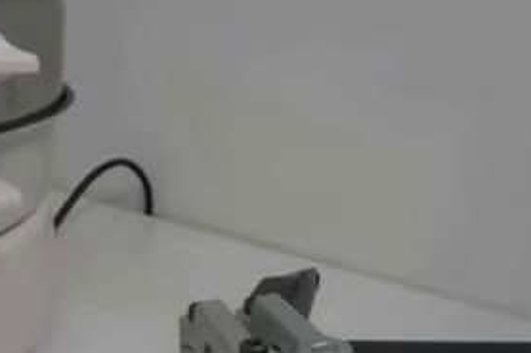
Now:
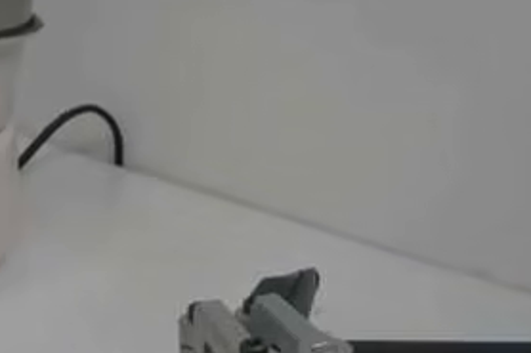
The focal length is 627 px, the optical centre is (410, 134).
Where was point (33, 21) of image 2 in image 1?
[66, 94]
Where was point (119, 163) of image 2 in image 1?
[149, 212]
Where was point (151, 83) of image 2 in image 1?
[178, 132]
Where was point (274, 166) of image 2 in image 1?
[304, 211]
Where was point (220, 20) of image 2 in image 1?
[244, 67]
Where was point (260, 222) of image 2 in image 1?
[294, 268]
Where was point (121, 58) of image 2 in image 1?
[147, 108]
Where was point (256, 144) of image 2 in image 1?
[286, 189]
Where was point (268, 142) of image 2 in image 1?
[297, 187]
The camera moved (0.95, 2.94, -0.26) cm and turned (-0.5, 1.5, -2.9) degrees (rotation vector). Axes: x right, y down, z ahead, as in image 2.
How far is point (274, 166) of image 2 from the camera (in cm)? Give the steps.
Same point in image 1: (304, 211)
Lens distortion: small
Without the rotation = (304, 211) rotated by (0.5, -1.5, 2.9) degrees = (284, 200)
Disparity in y = 200 - 166 = 34 px
Pixels from centre = 200 - 134 = 66 px
Depth = (focal length · move down - pixels from centre · move ahead) / disparity = (627 · 2.94 - 66 · (-0.26)) / 34 = (1843.38 - (-17.16)) / 34 = 1860.54 / 34 = 54.7 cm
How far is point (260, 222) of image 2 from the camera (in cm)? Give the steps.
Same point in image 1: (294, 268)
Lens distortion: small
Without the rotation = (294, 268) rotated by (0.5, -1.5, 2.9) degrees = (271, 257)
Disparity in y = 257 - 222 = 35 px
Pixels from centre = 257 - 134 = 123 px
Depth = (focal length · move down - pixels from centre · move ahead) / disparity = (627 · 2.94 - 123 · (-0.26)) / 35 = (1843.38 - (-31.98)) / 35 = 1875.36 / 35 = 53.6 cm
